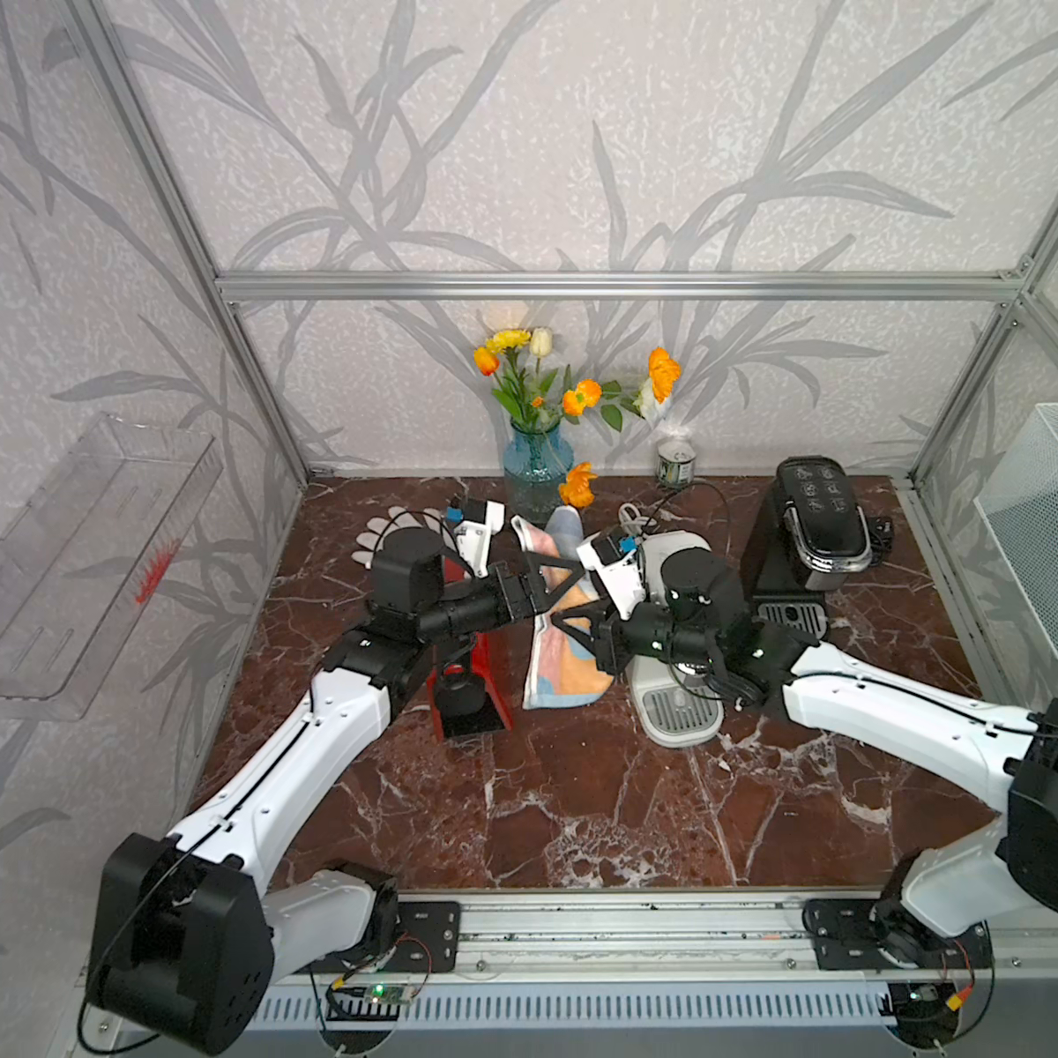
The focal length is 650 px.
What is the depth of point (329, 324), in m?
1.030
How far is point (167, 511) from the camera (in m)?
0.694
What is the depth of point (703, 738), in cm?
90.4
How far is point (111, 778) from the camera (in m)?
0.785
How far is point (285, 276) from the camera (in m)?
0.958
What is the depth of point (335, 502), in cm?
120.1
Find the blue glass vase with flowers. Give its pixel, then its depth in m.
(540, 479), 1.078 m
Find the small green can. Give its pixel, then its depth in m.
(676, 461), 1.180 m
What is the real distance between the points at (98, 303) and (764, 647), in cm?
84.4
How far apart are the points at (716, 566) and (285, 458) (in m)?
0.913
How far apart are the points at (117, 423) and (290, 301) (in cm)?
33.6
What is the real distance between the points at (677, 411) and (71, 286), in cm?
87.0
